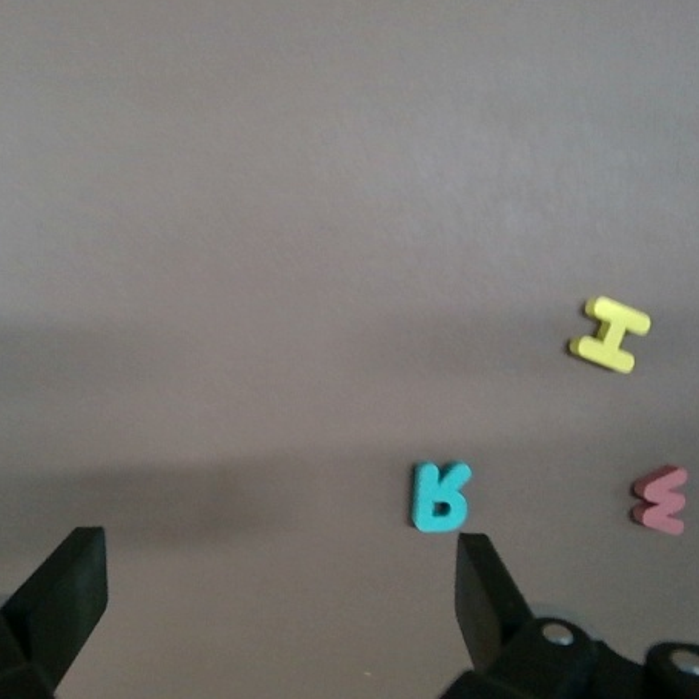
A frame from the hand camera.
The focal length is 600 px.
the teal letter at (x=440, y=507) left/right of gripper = right
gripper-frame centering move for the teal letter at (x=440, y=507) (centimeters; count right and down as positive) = 6.9, 3.2
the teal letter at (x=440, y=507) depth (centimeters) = 29.0
